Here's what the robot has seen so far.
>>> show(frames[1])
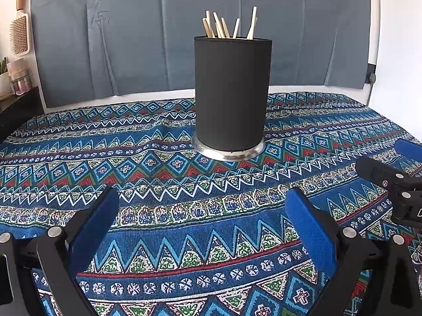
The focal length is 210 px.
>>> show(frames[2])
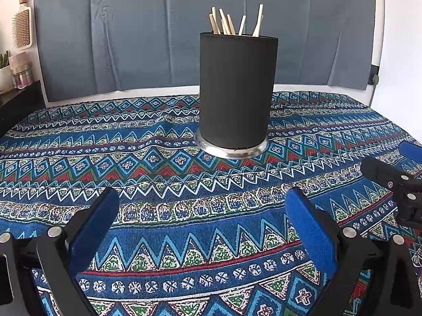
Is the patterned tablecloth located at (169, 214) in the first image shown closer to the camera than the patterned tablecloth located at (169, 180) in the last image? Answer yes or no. yes
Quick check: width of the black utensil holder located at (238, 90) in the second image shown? 3.8in
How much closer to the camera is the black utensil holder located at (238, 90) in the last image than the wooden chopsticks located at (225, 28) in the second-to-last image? 1.9in
